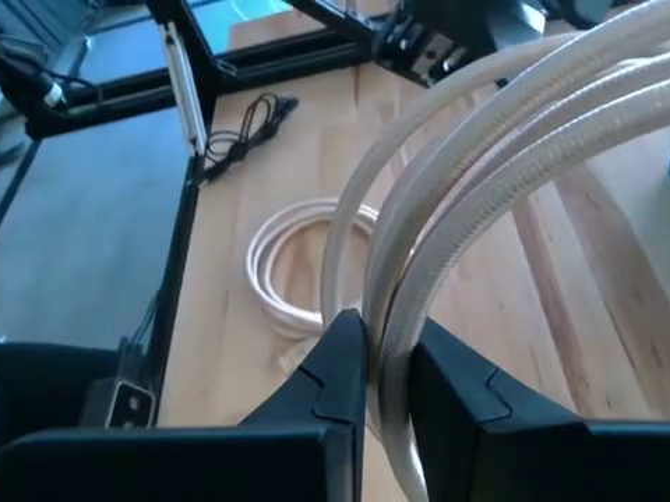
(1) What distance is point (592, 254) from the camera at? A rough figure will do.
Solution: 358 millimetres or so.
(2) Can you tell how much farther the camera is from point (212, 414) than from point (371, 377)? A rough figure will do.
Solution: 268 millimetres behind.
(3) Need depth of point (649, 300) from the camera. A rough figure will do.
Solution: That's 326 millimetres.
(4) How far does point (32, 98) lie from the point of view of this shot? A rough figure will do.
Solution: 614 millimetres from the camera.
